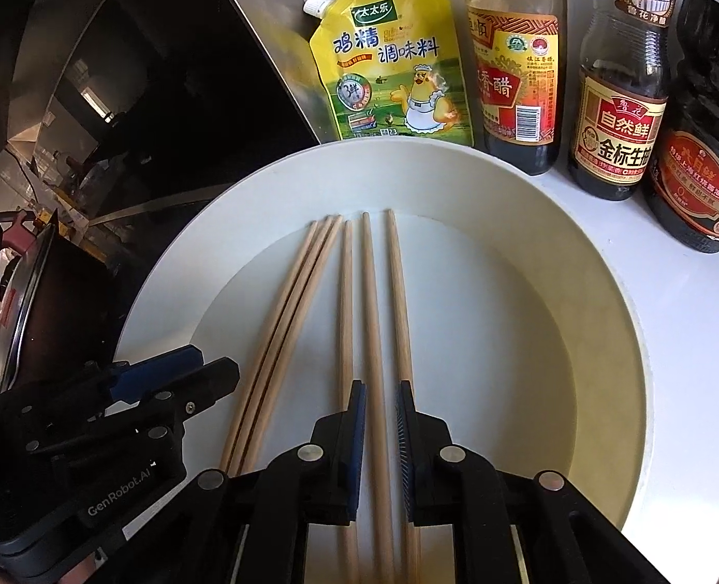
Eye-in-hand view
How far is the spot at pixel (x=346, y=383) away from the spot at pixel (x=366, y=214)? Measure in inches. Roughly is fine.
4

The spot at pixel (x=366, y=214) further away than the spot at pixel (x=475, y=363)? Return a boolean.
true

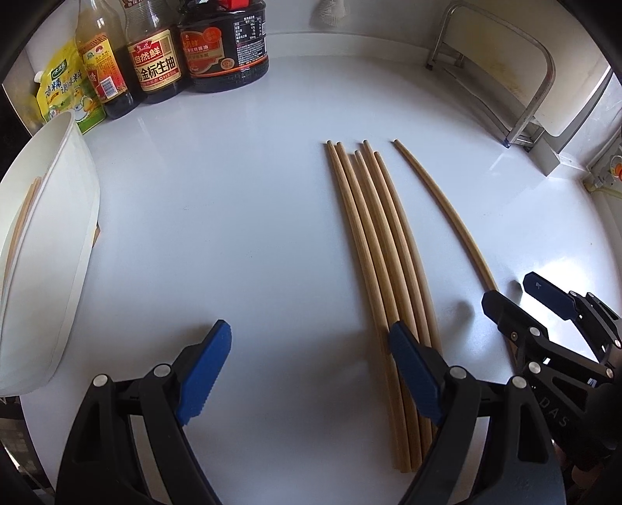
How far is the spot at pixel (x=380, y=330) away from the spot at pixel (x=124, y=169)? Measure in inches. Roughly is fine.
10

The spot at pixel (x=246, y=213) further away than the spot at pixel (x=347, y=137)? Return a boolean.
false

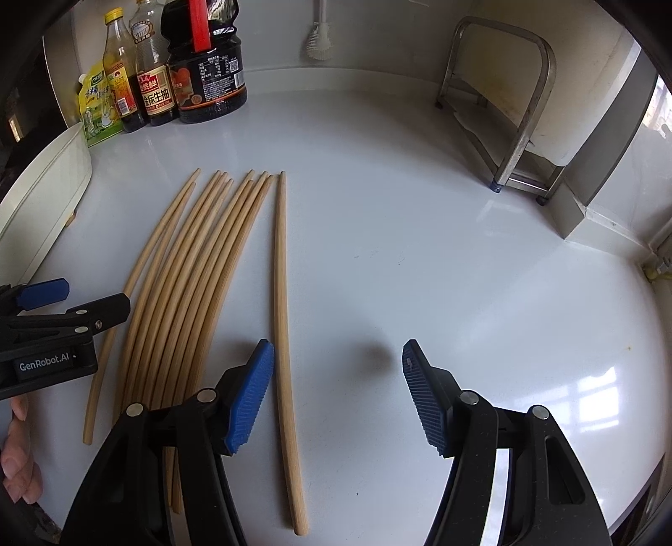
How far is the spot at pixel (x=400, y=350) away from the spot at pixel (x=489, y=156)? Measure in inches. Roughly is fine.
9

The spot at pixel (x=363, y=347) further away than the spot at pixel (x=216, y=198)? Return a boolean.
false

